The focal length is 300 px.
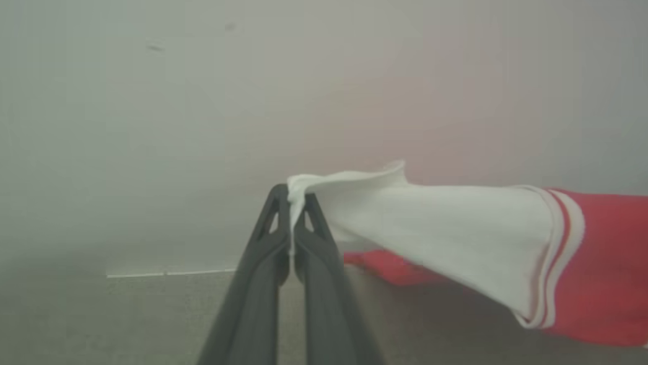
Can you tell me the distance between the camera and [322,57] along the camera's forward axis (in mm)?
265

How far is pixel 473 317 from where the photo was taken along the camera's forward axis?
0.855 ft

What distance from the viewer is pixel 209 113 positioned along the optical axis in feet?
0.878

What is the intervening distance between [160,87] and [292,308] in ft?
0.716

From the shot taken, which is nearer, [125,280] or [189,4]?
[189,4]

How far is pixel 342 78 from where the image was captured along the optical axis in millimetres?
278

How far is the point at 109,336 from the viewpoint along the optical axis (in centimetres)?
20.8

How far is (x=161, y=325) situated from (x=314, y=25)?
10.56 inches

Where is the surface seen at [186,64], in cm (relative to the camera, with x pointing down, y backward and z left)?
(-10.0, -24.3, 11.6)

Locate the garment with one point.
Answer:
[447, 230]

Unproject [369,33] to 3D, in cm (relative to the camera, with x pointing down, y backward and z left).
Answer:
(-13.0, -26.3, -4.0)

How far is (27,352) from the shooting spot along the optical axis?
0.618 feet

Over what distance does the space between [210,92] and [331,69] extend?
0.360 ft

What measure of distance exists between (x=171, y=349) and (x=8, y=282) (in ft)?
0.573

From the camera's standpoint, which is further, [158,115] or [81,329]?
[158,115]

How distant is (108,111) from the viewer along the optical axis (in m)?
0.247

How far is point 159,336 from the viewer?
0.214 meters
